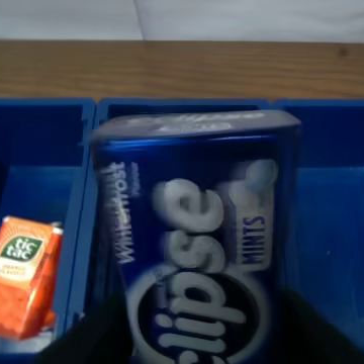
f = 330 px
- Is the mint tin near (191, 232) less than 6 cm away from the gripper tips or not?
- yes
